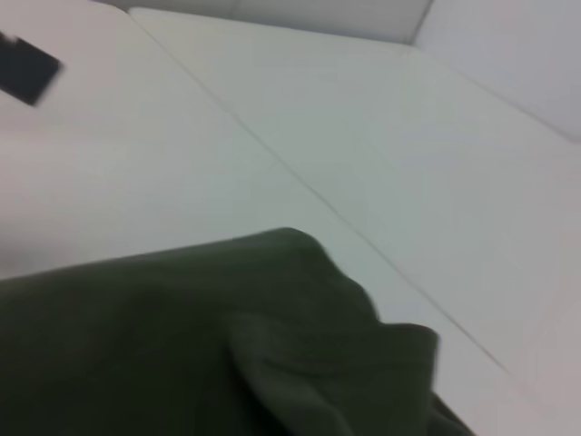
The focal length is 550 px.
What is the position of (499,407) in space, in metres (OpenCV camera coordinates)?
(0.114, 0.106, 0.312)

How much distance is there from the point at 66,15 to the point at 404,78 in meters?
0.497

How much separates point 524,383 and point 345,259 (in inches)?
5.38

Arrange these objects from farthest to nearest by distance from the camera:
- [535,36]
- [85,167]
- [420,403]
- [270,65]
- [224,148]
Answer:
1. [535,36]
2. [270,65]
3. [224,148]
4. [85,167]
5. [420,403]

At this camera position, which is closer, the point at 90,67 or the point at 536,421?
the point at 536,421

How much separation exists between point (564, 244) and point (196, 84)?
400mm

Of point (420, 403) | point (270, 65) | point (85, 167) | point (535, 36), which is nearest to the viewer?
point (420, 403)

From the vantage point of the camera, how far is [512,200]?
58.9 centimetres

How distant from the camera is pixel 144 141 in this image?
1.447 feet

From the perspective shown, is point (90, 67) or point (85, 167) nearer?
point (85, 167)

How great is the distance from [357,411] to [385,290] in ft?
0.396

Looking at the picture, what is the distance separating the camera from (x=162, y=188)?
0.391 metres

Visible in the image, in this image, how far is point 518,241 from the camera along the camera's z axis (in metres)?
0.507

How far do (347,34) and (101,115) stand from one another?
64.2 cm

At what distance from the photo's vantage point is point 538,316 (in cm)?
40.9

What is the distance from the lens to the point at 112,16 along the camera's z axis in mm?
655

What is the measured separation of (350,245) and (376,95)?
1.297 ft

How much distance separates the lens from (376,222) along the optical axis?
1.478 feet

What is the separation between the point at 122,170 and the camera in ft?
1.291

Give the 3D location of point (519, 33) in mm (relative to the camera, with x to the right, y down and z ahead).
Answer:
(369, -307, 916)

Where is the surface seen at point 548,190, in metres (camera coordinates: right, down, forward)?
(0.296, -0.034, 0.651)

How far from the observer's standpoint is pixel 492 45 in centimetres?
95.8

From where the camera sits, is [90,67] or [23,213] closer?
[23,213]
